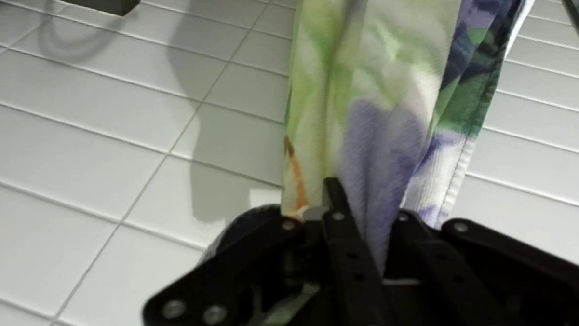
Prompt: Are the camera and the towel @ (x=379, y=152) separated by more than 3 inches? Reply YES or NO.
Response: YES.

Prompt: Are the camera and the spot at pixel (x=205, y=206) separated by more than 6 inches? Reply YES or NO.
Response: YES.

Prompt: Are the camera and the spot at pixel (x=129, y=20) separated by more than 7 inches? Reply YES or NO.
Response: YES.

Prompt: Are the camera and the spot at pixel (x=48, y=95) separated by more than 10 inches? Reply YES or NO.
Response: YES.

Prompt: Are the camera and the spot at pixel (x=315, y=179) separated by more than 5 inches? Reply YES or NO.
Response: YES.

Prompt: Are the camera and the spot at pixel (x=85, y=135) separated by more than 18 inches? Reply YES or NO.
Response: NO.

